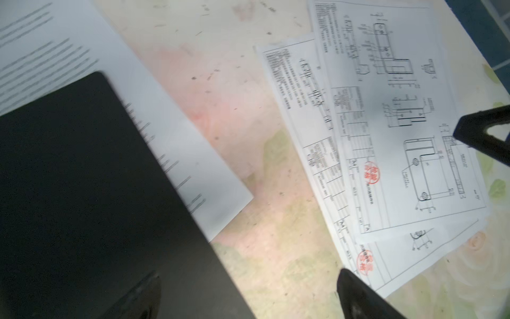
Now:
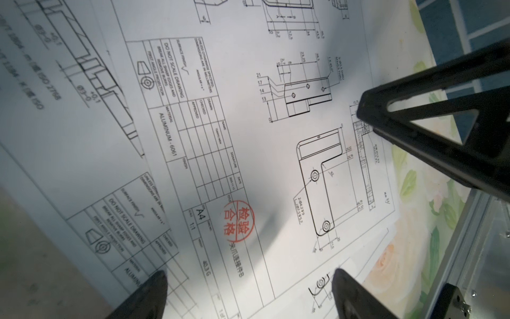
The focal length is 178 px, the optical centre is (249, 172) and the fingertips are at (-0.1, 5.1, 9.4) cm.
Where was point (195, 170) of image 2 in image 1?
[353, 142]
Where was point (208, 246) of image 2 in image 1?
[356, 180]
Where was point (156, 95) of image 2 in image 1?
[340, 108]
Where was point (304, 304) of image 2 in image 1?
[407, 241]
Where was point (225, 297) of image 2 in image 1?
[363, 211]
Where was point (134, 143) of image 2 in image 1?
[327, 124]
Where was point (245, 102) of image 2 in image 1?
[376, 115]
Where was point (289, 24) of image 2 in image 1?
[399, 81]
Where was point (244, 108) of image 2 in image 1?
[376, 118]
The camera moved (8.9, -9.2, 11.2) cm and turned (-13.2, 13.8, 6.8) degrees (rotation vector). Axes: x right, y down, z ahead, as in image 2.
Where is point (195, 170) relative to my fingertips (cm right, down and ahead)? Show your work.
Match in image 1: (353, 142)
Lens distortion: small
Without the rotation = (353, 142) rotated by (13.2, -13.8, -6.8) degrees = (300, 93)
Disparity in x = 300 - 195 = 105 px
Pixels from centre = 300 - 249 = 51 px
Depth = (focal length × move right - pixels from centre × move ahead) / disparity = (178 × 8.9 - 51 × 11.2) / 105 = (1584.2 - 571.2) / 105 = 1013 / 105 = 9.6 cm
Right of the camera = (x - centre x) × depth / focal length = (195 - 249) × 9.6 / 178 = -2.9 cm
Down from the camera = (y - centre y) × depth / focal length = (170 - 172) × 9.6 / 178 = -0.1 cm
From the fingertips = (right, down, depth) - fingertips = (-2.9, -0.1, 9.6) - (-0.1, 5.1, 9.4) = (-2.8, -5.2, 0.2) cm
Between the fingers? no
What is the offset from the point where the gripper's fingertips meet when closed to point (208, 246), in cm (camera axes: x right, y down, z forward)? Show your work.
Match in image 1: (356, 180)
Lens distortion: small
Without the rotation = (356, 180) rotated by (13.2, -13.8, -6.8) degrees = (304, 130)
Disparity in y = 130 - 246 = -116 px
Pixels from centre = 130 - 172 = -42 px
Depth = (focal length × move down - pixels from centre × move ahead) / disparity = (178 × (-9.2) - (-42) × 11.2) / (-116) = (-1637.6 - (-470.4)) / (-116) = -1167.2 / (-116) = 10.1 cm
Right of the camera ≈ -2.3 cm
Down from the camera ≈ 3.9 cm
From the fingertips = (right, down, depth) - fingertips = (-2.3, 3.9, 10.1) - (-0.1, 5.1, 9.4) = (-2.2, -1.2, 0.7) cm
Between the fingers? maybe
